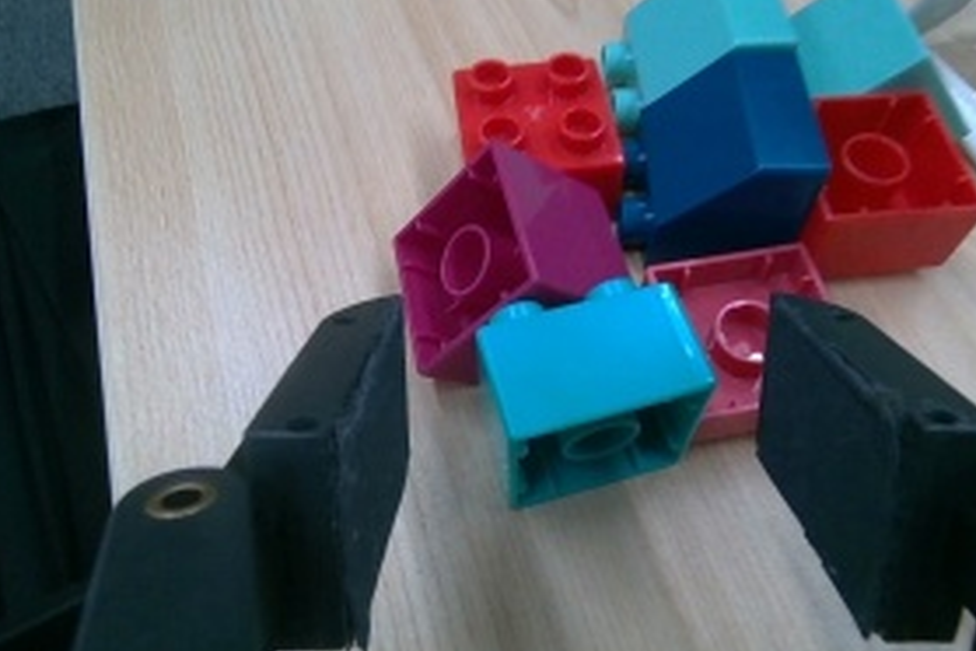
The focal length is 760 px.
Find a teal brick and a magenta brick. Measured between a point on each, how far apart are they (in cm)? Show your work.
Teal brick: pixel (596, 386), depth: about 11.0 cm
Magenta brick: pixel (494, 250), depth: about 12.8 cm
Gap in the image plane: about 2.6 cm
Depth gap = 12.8 - 11.0 = 1.8 cm
Straight-line distance = sqrt(gap in the image plane^2 + depth gap^2) = sqrt(2.6^2 + 1.8^2) = 3.2 cm
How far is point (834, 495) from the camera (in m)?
0.08
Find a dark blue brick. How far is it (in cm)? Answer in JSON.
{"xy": [718, 141], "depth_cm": 14.3}
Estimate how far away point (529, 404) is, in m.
0.11
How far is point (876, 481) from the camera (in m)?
0.07
